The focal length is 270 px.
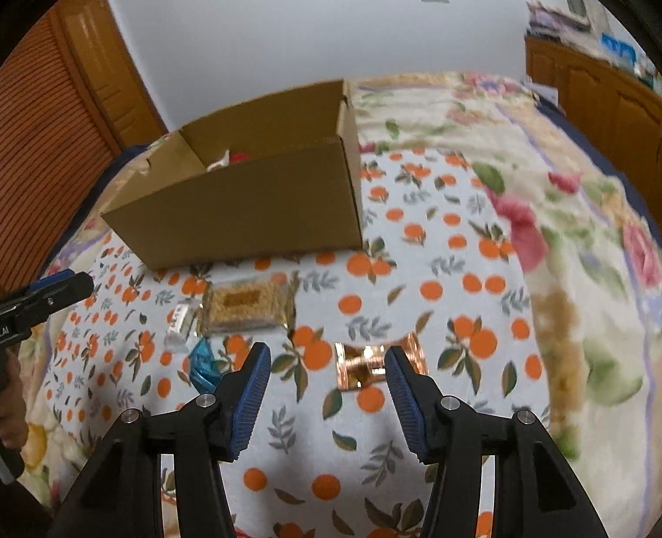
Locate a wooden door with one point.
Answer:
(37, 143)

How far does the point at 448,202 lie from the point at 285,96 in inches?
11.24

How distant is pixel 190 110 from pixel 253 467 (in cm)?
210.8

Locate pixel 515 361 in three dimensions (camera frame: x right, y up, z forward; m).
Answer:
(0.148, -0.072, 0.169)

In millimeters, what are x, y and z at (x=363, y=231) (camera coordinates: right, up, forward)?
(35, 41, 293)

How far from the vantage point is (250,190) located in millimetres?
219

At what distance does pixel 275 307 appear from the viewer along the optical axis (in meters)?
0.234

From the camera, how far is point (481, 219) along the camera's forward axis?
0.267 m

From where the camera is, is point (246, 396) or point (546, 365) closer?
point (246, 396)

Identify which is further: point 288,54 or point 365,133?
point 288,54

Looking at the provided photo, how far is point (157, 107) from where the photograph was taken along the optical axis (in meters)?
1.417

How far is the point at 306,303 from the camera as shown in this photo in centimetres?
25.1

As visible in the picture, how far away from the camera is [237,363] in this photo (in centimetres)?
22.4

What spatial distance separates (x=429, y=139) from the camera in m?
0.434

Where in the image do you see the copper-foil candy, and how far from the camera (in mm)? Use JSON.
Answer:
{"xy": [365, 367], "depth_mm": 190}

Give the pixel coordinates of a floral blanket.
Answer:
(597, 252)

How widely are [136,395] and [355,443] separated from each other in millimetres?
239

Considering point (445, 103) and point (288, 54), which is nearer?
point (445, 103)

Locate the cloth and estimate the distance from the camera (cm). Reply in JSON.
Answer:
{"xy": [378, 450], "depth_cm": 15.8}

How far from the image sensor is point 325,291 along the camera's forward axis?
0.254 metres

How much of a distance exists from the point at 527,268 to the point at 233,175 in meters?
0.308
